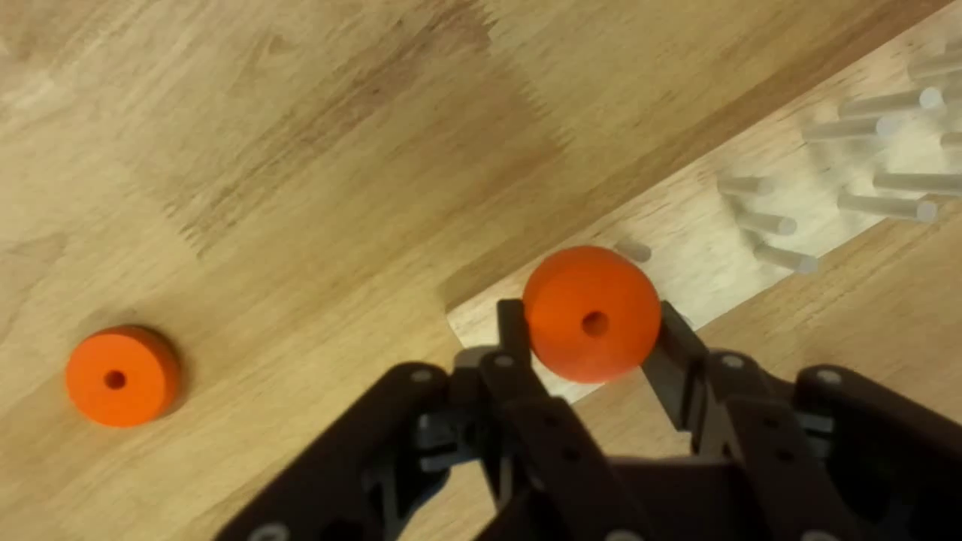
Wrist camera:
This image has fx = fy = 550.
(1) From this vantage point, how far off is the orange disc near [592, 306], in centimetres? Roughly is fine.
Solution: Roughly 15 centimetres.
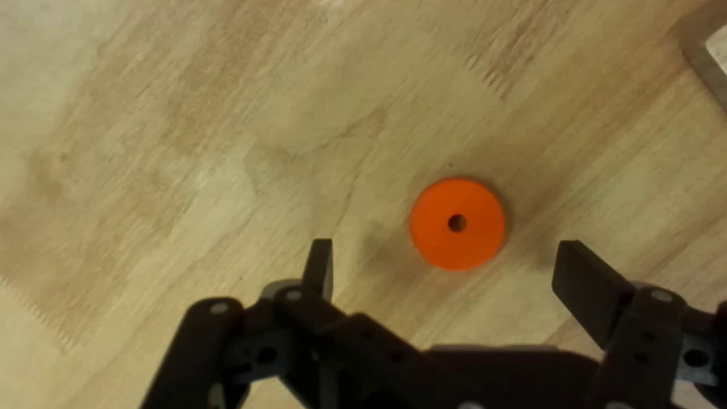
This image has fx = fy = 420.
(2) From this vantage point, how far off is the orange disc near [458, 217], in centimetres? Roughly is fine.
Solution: Roughly 17 centimetres.
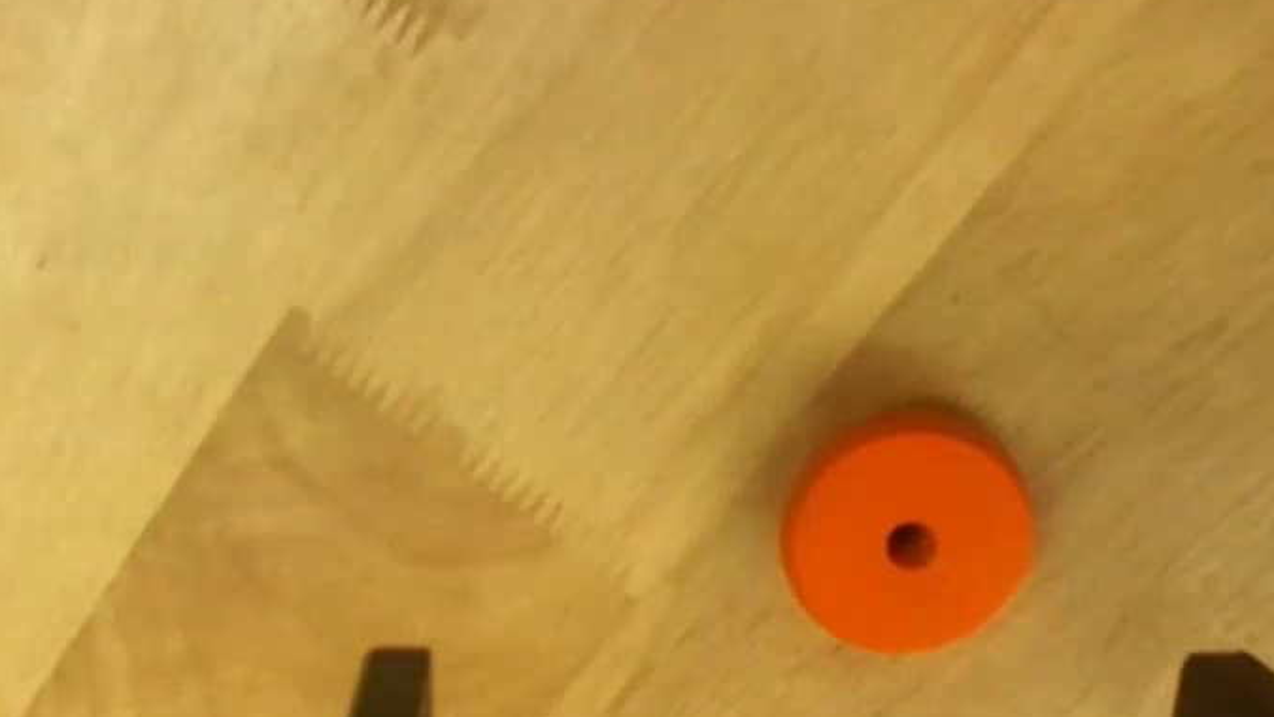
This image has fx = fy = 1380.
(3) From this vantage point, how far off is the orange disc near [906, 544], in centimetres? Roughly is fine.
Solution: Roughly 21 centimetres.
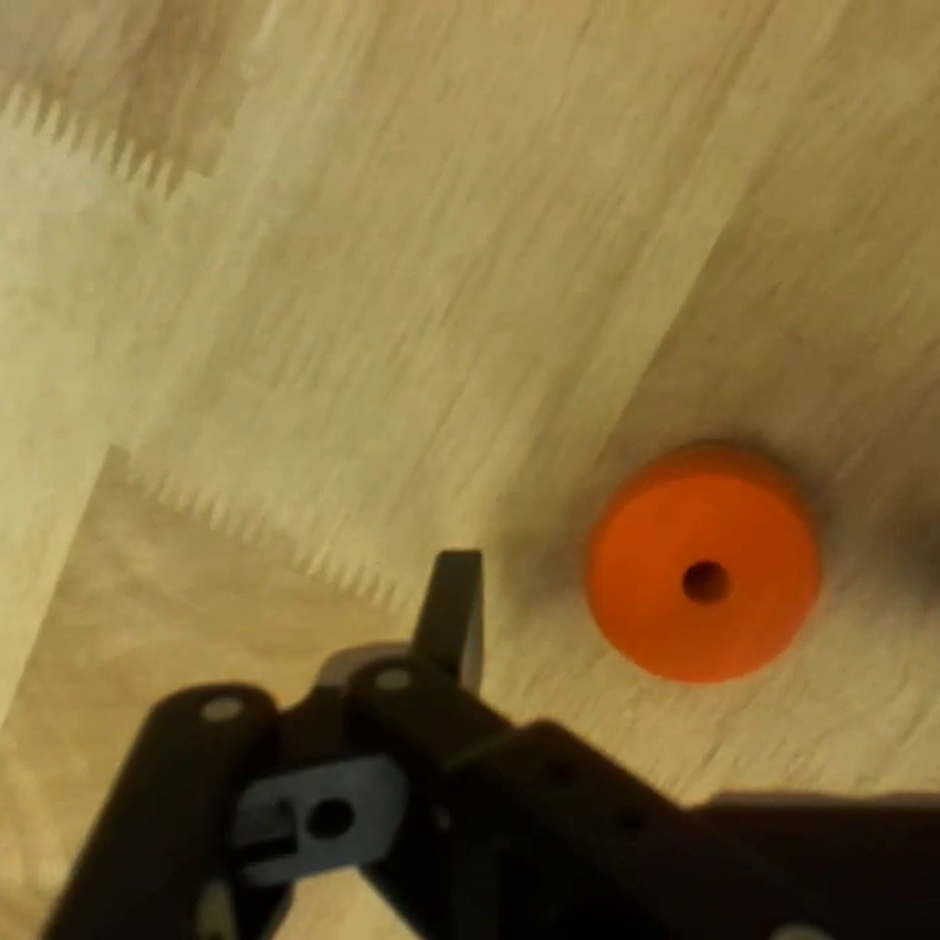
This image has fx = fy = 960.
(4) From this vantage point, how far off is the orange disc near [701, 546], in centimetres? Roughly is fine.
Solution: Roughly 15 centimetres.
